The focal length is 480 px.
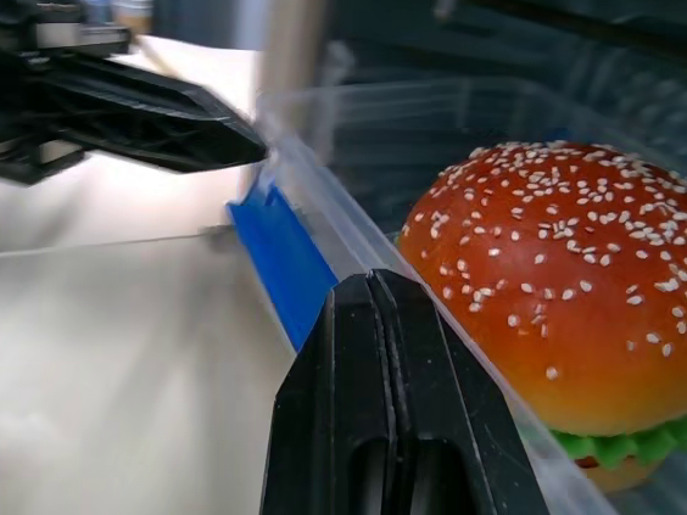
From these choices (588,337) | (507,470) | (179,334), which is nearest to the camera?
(507,470)

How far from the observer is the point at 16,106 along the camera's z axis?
0.147 metres

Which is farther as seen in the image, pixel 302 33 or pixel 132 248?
pixel 132 248

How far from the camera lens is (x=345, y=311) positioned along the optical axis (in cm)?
7.5

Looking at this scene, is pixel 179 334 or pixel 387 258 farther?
pixel 179 334

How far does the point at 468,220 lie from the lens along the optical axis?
141mm

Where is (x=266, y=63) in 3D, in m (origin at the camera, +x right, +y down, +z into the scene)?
(-0.031, -0.079, 0.196)

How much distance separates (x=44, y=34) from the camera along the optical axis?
14.1 cm

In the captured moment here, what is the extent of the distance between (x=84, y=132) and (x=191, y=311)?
4.21 inches

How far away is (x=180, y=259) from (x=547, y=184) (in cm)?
20.2

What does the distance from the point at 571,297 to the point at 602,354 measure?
0.015 m

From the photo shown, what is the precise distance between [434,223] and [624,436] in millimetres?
78

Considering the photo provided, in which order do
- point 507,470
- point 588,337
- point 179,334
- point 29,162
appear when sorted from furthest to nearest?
point 179,334 → point 29,162 → point 588,337 → point 507,470

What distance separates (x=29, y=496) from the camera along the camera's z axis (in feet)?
0.498

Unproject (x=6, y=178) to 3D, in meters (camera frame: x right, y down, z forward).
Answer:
(-0.115, -0.027, 0.162)

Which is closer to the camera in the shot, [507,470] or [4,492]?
[507,470]

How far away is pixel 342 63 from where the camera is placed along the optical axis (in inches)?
7.74

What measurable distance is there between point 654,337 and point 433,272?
5.8 centimetres

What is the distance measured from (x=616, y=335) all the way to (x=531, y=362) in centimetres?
2.1

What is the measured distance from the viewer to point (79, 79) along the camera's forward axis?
0.487 feet

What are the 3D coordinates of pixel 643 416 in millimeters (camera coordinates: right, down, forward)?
(74, 40, 116)

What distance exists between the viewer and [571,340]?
117 mm

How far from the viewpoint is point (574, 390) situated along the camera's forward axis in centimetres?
11.5
